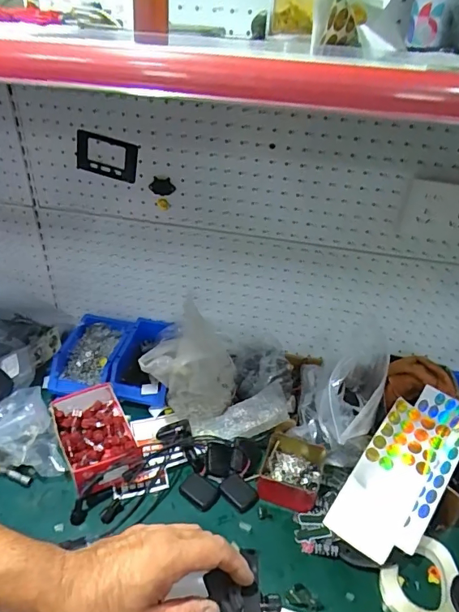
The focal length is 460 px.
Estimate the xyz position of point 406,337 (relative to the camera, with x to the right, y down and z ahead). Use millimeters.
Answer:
(352, 62, 906)

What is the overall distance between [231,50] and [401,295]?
0.587 m

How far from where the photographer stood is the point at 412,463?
742 mm

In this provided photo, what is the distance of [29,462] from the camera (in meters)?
0.751

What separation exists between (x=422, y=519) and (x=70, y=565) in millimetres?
549

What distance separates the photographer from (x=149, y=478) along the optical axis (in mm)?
772

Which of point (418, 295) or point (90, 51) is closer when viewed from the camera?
point (90, 51)

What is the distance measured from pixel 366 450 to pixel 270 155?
1.692 feet

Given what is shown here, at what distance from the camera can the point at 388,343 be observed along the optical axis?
0.920 metres

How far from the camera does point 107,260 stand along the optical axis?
0.938m

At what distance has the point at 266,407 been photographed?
0.814 metres

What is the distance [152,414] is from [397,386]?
0.466m

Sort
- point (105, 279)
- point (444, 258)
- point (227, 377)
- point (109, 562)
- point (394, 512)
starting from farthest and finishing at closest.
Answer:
point (105, 279), point (227, 377), point (444, 258), point (394, 512), point (109, 562)

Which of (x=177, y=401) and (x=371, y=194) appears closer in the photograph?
(x=371, y=194)

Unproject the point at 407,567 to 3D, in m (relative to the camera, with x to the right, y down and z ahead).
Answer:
(0.260, 0.382, 0.668)

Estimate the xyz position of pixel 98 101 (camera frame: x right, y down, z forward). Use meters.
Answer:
(-0.206, -0.322, 0.719)

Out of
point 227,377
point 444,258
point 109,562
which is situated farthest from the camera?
point 227,377

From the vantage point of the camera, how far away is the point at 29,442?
758mm

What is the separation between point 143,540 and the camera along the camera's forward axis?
37.1cm

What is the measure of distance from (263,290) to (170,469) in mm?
380

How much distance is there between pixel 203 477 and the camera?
0.770 m

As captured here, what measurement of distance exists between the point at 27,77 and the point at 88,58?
60mm
